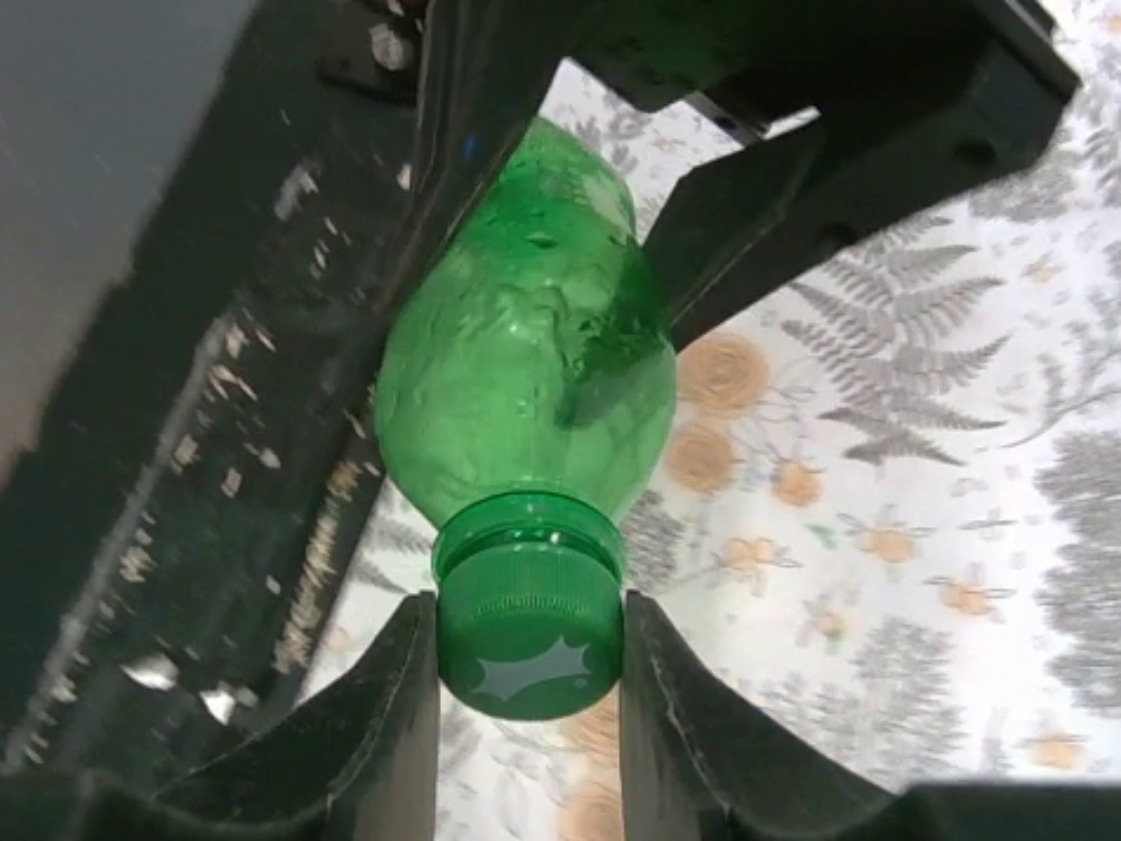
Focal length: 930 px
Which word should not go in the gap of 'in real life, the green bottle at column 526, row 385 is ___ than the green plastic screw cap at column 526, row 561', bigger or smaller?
smaller
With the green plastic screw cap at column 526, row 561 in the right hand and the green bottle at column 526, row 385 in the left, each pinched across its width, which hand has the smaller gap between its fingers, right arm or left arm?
right arm
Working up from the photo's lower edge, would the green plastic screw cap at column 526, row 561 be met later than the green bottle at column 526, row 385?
no
